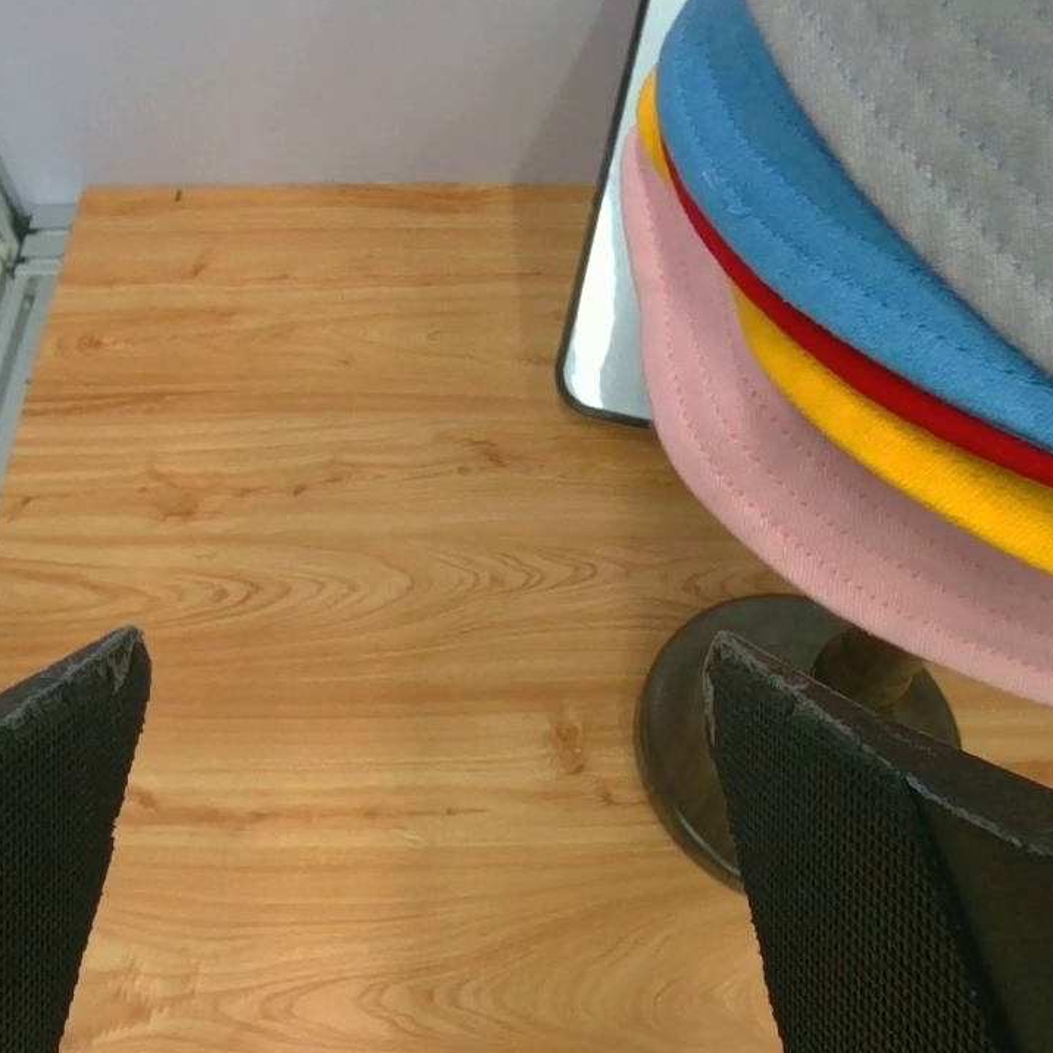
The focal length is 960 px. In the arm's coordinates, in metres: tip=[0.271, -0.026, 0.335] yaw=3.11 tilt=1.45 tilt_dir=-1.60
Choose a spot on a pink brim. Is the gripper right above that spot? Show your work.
Pink brim: at (869, 555)
Where the gripper would land: (439, 973)
Offset right in the picture: about 0.089 m
Offset up in the picture: about 0.036 m
Picture right, in the arm's axes = (cos(yaw), sin(yaw)) = (cos(3.11), sin(3.11)) = (-1.000, 0.032)
Picture up, in the arm's axes = (-sin(yaw), cos(yaw)) = (-0.032, -1.000)
Move = offset right * picture right + offset up * picture up = 0.089 * (-1.000, 0.032) + 0.036 * (-0.032, -1.000) = (-0.090, -0.033) m
New position = tip + move = (0.271, -0.026) + (-0.090, -0.033) = (0.181, -0.059) m
Distance to move = sqrt((-0.090)^2 + (-0.033)^2) = 0.096 m
Lined up (within 0.02 m)? 0.096 >= 0.02, so no
